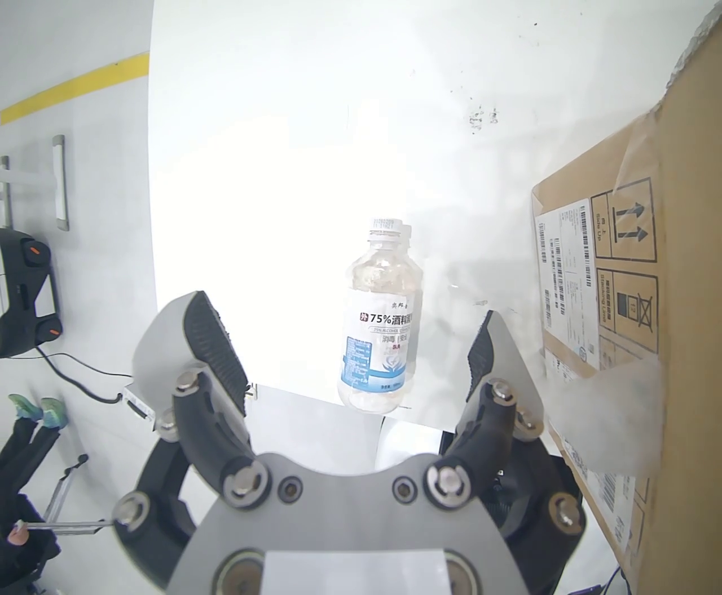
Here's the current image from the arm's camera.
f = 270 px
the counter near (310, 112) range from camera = 0.277 m
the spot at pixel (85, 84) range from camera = 1.120 m
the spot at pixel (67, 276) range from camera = 1.360 m
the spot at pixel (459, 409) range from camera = 0.287 m
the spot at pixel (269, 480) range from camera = 0.057 m
